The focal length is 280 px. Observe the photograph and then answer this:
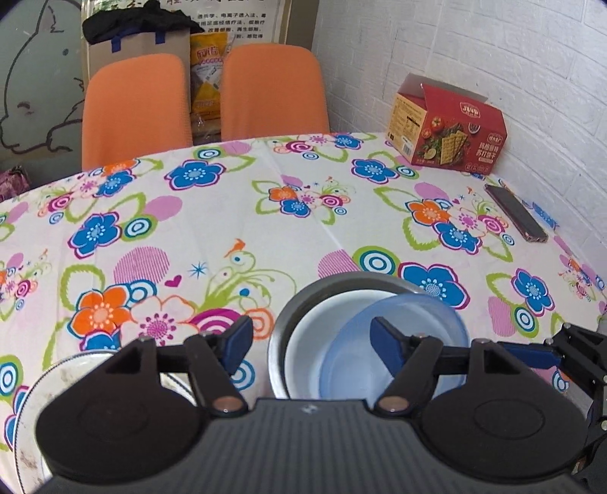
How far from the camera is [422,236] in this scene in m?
0.337

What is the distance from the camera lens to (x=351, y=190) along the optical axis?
0.389 m

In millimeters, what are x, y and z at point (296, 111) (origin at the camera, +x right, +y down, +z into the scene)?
(-59, -477, 870)

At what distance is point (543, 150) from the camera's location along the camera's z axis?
41.0 cm

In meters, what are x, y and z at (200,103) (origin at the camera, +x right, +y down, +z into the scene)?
(-0.470, -0.617, 0.985)

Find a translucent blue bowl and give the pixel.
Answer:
(351, 356)

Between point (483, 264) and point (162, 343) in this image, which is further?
point (483, 264)

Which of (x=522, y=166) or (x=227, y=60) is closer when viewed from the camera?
(x=522, y=166)

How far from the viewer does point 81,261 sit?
0.234m

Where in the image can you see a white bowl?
[323, 342]

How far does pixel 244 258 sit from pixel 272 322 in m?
0.077

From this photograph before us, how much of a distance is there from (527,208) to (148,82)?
1011 millimetres

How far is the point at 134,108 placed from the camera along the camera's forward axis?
0.620 meters

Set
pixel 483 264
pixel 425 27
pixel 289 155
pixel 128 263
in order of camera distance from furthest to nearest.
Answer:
pixel 425 27 → pixel 289 155 → pixel 483 264 → pixel 128 263

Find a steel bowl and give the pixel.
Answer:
(304,304)

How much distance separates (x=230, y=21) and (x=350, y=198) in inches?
45.28

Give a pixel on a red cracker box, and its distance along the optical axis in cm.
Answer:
[448,129], 43.8 cm

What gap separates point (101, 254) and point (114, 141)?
2.062ft

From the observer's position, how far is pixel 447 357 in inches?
3.46

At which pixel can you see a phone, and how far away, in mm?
(516,213), 417 mm

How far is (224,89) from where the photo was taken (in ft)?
2.434

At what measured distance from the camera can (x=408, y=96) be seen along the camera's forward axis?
1.535 ft
